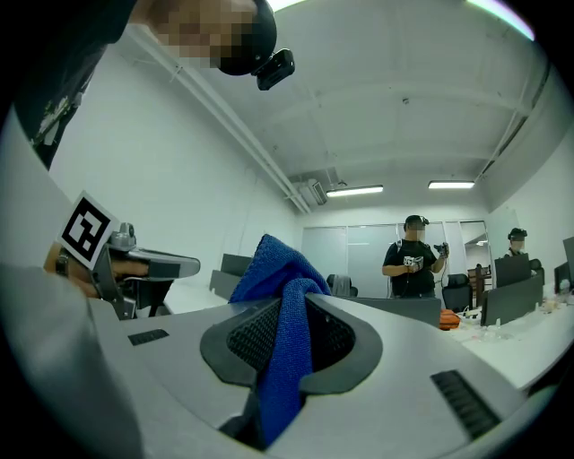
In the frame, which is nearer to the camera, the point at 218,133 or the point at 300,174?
the point at 218,133

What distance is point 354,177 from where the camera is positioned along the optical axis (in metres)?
3.249

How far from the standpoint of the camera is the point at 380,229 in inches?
108.64

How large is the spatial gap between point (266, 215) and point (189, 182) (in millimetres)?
1537

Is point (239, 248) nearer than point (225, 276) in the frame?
No

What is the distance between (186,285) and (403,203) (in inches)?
167.16

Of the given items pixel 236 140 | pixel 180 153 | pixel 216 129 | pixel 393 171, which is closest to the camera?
pixel 180 153

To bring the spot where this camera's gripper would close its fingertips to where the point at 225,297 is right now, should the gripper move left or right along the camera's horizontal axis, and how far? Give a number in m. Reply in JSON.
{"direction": "left", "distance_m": 0.646}

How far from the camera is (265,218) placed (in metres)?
2.628

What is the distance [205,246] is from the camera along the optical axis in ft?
5.072

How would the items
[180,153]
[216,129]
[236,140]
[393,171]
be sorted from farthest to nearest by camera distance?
[393,171] > [236,140] > [216,129] > [180,153]

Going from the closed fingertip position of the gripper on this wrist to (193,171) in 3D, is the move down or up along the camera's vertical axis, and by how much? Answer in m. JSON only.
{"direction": "up", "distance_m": 0.772}

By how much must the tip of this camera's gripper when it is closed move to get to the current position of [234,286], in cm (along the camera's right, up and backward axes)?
(-53.5, -47.6, -103.6)

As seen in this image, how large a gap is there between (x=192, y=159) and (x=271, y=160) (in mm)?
1219

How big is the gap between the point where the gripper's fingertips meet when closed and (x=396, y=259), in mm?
1539

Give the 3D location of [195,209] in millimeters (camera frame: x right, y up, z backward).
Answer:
(-1189, 248, -1441)

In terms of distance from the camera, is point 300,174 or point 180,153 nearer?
point 180,153

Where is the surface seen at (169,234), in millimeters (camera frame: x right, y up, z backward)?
(-1325, -53, -1161)

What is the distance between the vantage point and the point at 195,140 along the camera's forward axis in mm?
1352

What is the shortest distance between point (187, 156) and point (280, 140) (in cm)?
176.3

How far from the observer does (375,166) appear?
2718 millimetres

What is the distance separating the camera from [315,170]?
10.601 feet

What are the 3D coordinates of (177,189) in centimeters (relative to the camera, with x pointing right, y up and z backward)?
(-130.9, 45.1, -122.0)

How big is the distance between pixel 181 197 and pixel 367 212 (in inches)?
139.09

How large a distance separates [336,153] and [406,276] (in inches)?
104.18

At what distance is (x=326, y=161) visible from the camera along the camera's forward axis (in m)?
2.762

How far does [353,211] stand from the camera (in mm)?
3190
